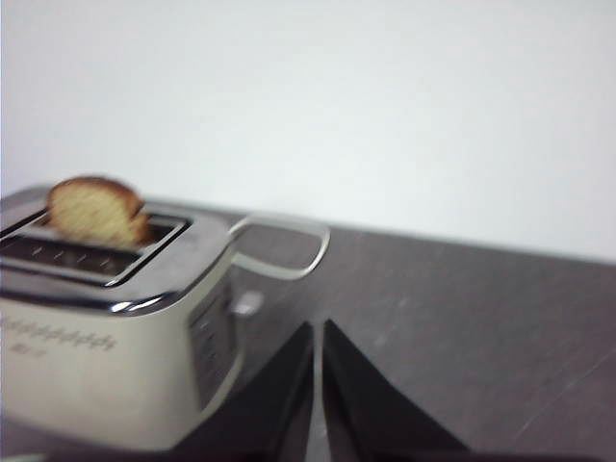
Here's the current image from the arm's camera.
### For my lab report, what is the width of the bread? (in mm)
60

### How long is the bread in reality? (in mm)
101

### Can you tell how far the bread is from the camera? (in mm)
410

